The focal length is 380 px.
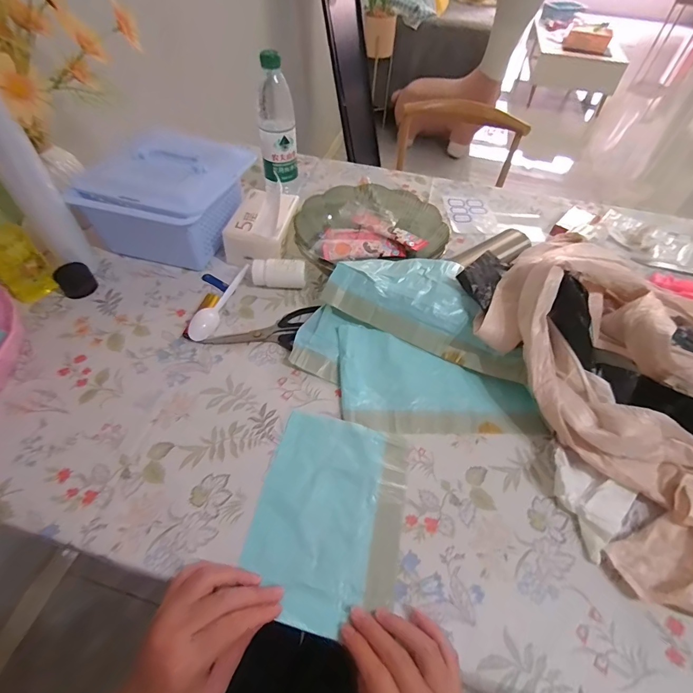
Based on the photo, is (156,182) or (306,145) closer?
(156,182)

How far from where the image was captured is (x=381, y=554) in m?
0.363

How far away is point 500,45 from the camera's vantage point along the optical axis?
2.040 metres

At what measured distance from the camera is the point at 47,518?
36.8 centimetres

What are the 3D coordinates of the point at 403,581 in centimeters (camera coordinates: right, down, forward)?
(5.2, 21.7, 34.9)

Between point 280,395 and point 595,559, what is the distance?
1.208 ft

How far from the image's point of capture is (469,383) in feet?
1.587

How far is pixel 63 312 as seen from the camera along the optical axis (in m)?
0.538

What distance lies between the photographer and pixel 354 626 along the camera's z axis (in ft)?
1.041

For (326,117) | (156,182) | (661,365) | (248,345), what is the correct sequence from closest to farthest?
1. (661,365)
2. (248,345)
3. (156,182)
4. (326,117)

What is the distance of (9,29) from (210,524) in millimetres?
663

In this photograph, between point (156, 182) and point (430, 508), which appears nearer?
point (430, 508)

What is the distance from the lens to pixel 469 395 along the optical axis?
1.552ft

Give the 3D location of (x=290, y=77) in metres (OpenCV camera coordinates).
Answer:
(-0.245, -1.173, 1.648)

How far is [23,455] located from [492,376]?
0.547 metres

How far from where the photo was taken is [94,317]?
0.533 m

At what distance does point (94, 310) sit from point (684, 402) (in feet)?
2.398

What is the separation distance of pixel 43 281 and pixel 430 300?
0.556m

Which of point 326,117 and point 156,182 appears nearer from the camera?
point 156,182

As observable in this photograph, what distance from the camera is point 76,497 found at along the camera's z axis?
0.384 metres

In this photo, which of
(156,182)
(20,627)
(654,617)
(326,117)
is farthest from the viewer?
(326,117)

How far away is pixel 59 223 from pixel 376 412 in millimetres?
528

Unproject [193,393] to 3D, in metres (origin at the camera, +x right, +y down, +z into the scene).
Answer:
(-0.188, 0.057, 0.465)
